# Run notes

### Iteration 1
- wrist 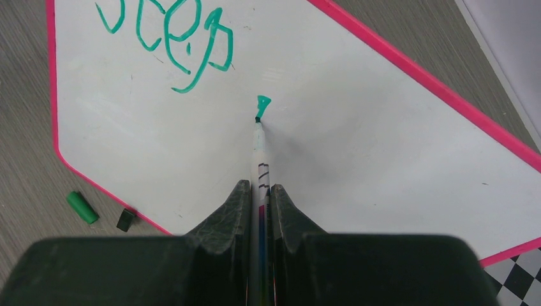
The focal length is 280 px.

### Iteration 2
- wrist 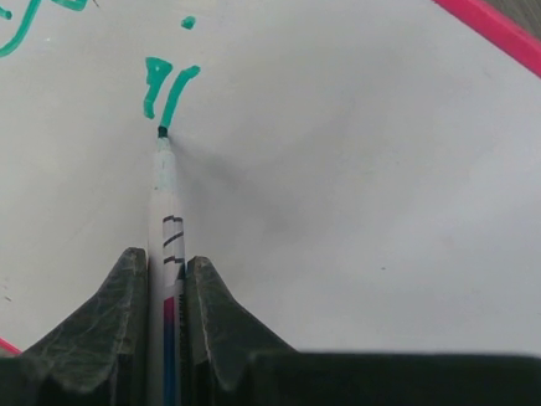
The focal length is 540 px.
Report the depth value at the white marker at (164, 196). 15.2cm
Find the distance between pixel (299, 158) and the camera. 18.1cm
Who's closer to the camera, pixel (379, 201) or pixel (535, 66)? Pixel (535, 66)
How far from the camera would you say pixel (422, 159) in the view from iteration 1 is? 16.5cm
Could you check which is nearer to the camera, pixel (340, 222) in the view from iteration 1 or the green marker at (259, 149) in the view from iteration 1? The green marker at (259, 149) in the view from iteration 1

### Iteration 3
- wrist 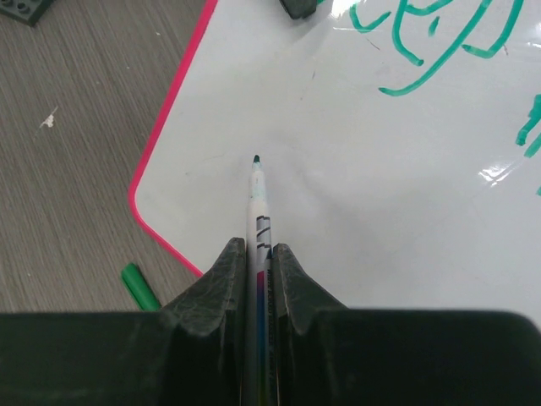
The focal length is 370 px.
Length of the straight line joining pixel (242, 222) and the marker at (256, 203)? 8.0cm
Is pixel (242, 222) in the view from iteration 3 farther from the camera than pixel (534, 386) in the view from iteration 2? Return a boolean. True
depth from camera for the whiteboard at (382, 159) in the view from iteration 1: 17.3cm
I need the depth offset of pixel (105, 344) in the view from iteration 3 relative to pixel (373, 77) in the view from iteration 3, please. -14.0cm
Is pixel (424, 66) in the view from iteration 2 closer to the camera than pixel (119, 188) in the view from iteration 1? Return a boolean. True
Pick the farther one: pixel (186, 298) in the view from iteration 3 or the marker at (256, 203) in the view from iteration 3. The marker at (256, 203) in the view from iteration 3
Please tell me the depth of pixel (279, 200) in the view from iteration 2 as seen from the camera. 19.3cm
